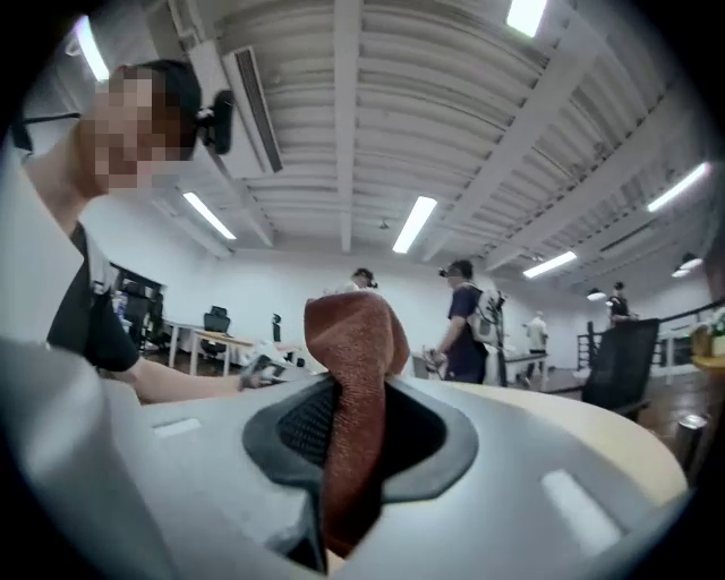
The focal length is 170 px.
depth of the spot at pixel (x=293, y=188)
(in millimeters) 2398 millimeters.
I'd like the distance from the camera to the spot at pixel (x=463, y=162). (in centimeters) 166.6 centimeters.
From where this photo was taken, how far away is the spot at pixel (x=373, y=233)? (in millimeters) 3521 millimeters.
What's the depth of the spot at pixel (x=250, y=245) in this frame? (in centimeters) 362.2 centimeters.
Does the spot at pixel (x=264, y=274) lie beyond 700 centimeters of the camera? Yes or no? No.
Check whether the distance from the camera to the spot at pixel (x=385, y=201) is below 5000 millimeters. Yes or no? Yes.
